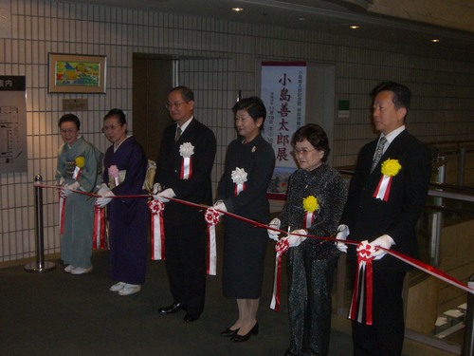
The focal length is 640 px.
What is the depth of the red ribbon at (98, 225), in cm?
512.0
